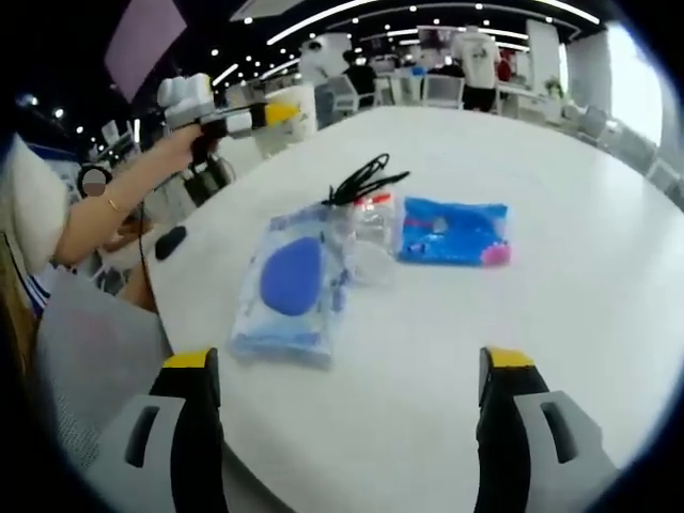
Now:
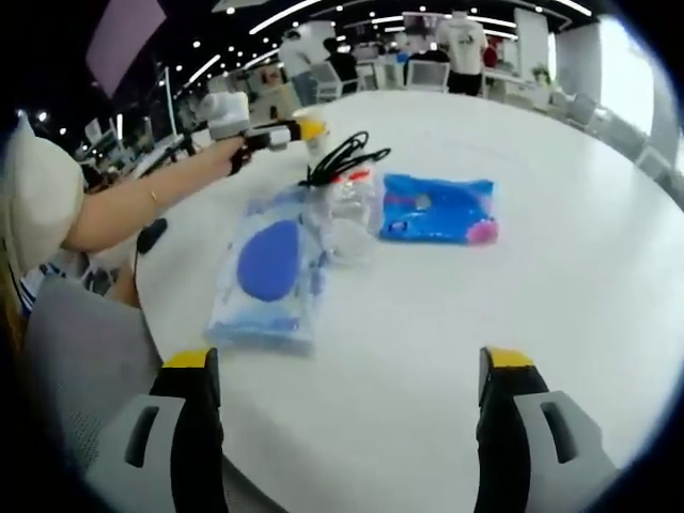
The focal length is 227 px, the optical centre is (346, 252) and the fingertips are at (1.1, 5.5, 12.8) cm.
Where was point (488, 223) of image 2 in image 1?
[501, 246]
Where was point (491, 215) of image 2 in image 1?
[504, 238]
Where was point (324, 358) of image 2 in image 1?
[342, 373]
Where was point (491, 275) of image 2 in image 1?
[503, 295]
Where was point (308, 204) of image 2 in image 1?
[330, 223]
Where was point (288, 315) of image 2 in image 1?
[309, 330]
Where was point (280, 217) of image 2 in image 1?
[302, 234]
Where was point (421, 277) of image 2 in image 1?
[437, 297]
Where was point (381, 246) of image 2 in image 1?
[400, 267]
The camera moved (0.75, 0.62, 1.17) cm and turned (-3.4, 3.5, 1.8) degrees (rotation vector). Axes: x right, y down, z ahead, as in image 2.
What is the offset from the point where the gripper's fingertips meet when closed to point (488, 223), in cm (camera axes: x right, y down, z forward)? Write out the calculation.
Same point in image 1: (501, 246)
Lens distortion: too large to triangulate
Depth by eye ≈ 20.2 cm
Right of the camera ≈ 14.8 cm
Down from the camera ≈ -3.1 cm
From the fingertips = (right, down, depth) − fingertips = (14.8, -3.1, 20.2) − (1.1, 5.5, 12.8) = (13.7, -8.6, 7.4) cm
Between the fingers? no
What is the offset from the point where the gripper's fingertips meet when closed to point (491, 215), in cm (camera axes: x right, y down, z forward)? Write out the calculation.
Same point in image 1: (504, 238)
Lens distortion: too large to triangulate
Depth by eye ≈ 20.6 cm
Right of the camera ≈ 15.5 cm
Down from the camera ≈ -4.0 cm
From the fingertips = (right, down, depth) − fingertips = (15.5, -4.0, 20.6) − (1.1, 5.5, 12.8) = (14.4, -9.5, 7.8) cm
Between the fingers? no
